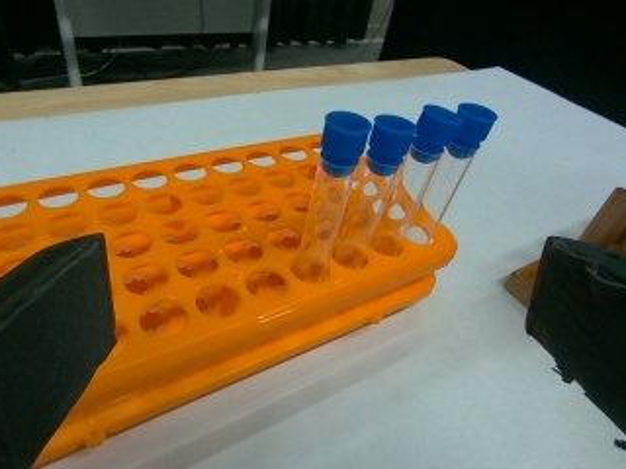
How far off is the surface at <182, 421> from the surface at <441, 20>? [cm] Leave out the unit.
141.2
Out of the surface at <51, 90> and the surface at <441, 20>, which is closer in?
surface at <51, 90>
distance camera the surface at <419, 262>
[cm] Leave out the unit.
21.4
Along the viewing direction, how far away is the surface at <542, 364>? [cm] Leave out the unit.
24.0
